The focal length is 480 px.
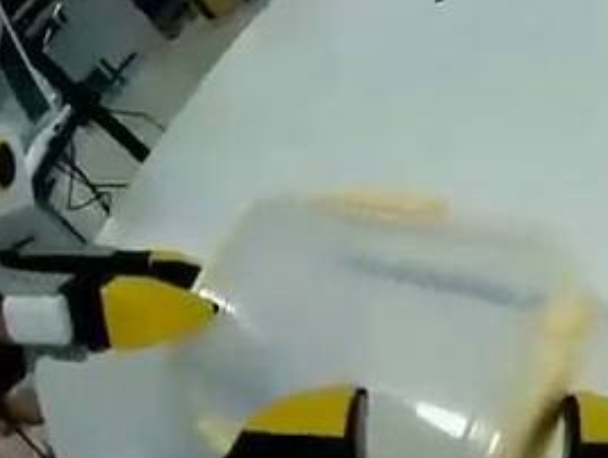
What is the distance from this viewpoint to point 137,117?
444.0cm

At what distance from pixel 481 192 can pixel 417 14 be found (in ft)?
0.847

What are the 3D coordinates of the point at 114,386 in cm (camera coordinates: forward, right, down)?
(42.5, -19.1, 15.2)

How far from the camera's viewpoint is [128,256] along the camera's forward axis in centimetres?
26.6

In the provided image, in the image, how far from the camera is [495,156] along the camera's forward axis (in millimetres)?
254

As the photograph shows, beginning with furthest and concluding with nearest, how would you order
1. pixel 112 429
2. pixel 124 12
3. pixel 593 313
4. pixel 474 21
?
pixel 124 12 → pixel 112 429 → pixel 474 21 → pixel 593 313

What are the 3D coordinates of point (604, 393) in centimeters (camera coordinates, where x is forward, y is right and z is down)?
(15.0, 10.8, 6.8)

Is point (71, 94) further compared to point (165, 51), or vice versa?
point (165, 51)

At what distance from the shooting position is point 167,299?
0.625 feet

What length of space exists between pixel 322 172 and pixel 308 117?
9.3 cm

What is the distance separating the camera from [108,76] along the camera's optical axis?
222.00 inches

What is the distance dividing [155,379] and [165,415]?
0.137 feet

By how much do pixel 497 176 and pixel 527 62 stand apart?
98mm

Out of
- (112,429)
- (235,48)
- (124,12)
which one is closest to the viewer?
(112,429)

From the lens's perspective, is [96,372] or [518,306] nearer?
[518,306]

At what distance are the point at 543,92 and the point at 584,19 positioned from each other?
7.5cm

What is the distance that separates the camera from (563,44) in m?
0.264

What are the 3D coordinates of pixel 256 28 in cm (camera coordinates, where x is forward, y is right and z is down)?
(80.0, -10.0, -34.6)

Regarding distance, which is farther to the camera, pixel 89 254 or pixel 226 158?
pixel 226 158

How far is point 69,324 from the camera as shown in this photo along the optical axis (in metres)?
0.182

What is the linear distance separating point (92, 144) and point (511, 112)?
12.915 feet

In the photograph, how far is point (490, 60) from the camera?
1.004ft

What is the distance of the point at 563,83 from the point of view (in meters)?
0.246
